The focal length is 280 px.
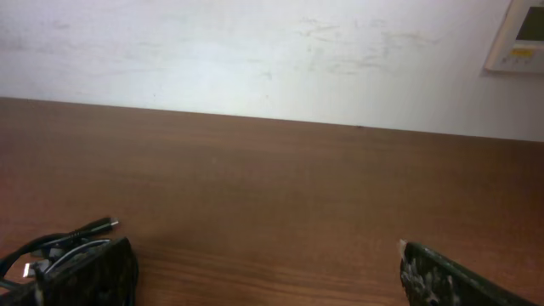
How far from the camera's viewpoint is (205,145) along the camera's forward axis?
50.9 cm

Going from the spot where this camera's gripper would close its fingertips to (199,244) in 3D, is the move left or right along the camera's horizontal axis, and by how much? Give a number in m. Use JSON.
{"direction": "left", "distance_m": 0.079}

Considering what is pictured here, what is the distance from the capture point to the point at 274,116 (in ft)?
2.06

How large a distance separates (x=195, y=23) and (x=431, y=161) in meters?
0.52

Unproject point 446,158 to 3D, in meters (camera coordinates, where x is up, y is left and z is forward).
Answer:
(-0.010, -0.325, 0.503)

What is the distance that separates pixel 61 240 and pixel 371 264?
1.086ft

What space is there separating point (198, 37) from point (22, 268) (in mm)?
466

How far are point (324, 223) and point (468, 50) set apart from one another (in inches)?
17.86

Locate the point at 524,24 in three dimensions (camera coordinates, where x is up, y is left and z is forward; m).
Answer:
(0.224, -0.442, 0.477)

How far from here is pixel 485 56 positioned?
52.0 centimetres

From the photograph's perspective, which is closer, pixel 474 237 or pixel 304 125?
pixel 474 237

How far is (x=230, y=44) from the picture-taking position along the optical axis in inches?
22.16

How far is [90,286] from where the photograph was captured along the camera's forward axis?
0.07 m

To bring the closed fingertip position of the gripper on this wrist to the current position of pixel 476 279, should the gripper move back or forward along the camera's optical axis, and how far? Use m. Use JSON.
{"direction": "back", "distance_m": 0.028}

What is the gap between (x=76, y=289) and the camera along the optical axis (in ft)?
0.22

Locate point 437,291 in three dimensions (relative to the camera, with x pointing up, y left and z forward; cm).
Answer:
(-3.9, -4.7, 7.6)

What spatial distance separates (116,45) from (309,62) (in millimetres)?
414

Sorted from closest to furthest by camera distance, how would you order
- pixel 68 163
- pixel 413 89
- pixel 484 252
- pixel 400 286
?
pixel 400 286 < pixel 484 252 < pixel 68 163 < pixel 413 89

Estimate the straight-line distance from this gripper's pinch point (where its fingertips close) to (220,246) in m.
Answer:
0.23

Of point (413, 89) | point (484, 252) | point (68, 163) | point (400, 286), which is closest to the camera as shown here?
point (400, 286)

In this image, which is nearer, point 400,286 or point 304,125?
point 400,286

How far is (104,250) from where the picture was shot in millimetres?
79

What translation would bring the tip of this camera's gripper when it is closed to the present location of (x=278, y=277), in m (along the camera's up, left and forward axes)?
(-0.090, -0.009, 0.182)

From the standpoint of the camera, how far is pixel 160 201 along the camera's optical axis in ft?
1.22

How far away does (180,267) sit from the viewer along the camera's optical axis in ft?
0.93

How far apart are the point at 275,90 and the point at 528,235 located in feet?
1.53

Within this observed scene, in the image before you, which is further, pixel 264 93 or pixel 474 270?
pixel 264 93
